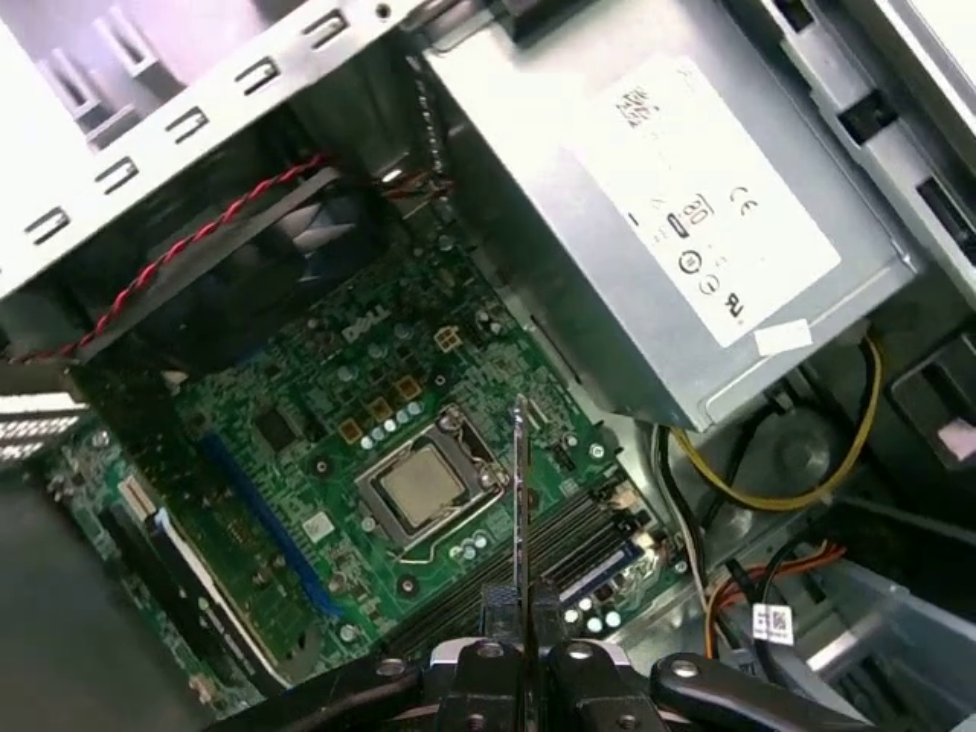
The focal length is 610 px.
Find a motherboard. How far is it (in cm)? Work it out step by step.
Location: (299, 507)
Edge pixels: (132, 592), (571, 397)
Size in pixels = sqrt((571 - 132)**2 + (592 - 397)**2) = 480 px
Physical size ~ 24.5 cm
Depth = focal length * physical size / size in pixels = 610 * 24.5 / 480 = 31.1 cm
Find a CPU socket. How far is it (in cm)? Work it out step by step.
Location: (435, 476)
Edge pixels: (378, 521), (480, 441)
Size in pixels = sqrt((480 - 378)**2 + (521 - 441)**2) = 130 px
Physical size ~ 6.5 cm
Depth = focal length * physical size / size in pixels = 610 * 6.5 / 130 = 30.5 cm
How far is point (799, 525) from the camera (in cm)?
31.2
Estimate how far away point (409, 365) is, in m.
0.309
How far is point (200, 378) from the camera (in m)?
0.308
